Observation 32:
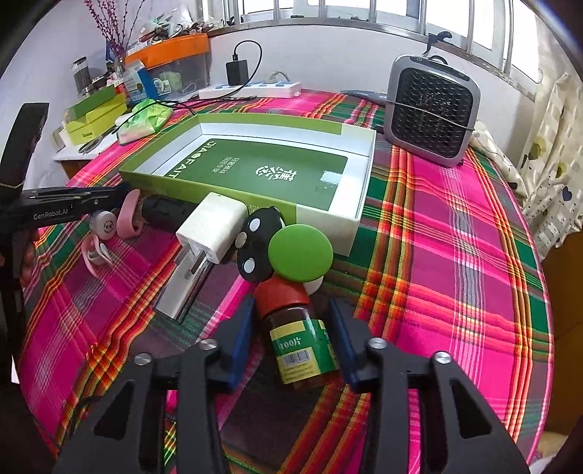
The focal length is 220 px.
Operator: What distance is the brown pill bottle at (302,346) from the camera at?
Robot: 8.4 cm
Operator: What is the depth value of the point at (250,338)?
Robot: 9.7 cm
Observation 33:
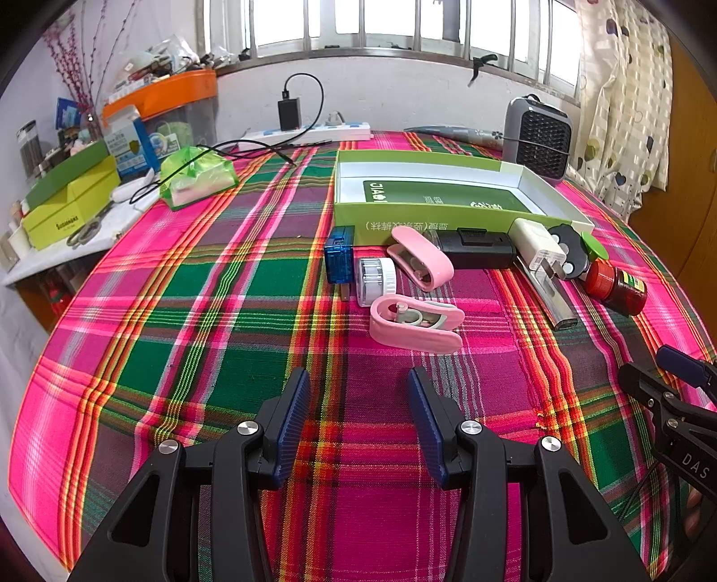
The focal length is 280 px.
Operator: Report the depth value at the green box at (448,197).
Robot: 26.1 cm
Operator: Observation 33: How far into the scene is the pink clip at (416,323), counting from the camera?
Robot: 13.4 cm
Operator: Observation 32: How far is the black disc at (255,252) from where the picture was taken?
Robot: 13.3 cm
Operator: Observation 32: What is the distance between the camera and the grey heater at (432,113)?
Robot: 18.7 cm
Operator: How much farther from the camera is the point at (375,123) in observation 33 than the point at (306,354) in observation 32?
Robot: 52.7 cm
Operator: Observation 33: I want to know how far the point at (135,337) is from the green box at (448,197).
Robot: 30.4 cm
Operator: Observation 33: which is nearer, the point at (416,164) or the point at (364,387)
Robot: the point at (364,387)
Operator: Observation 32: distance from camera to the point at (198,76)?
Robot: 55.1 cm
